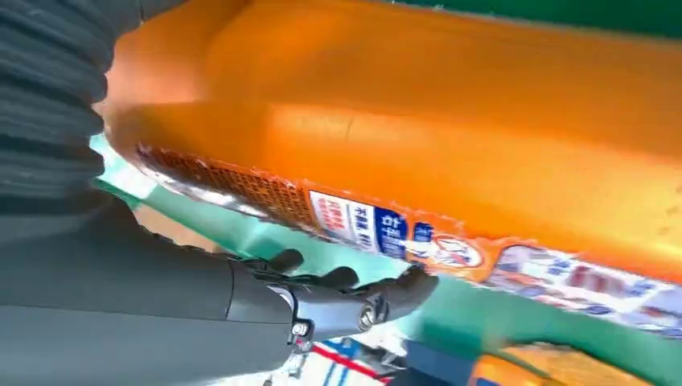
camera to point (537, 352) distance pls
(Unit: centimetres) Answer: 36.2cm.
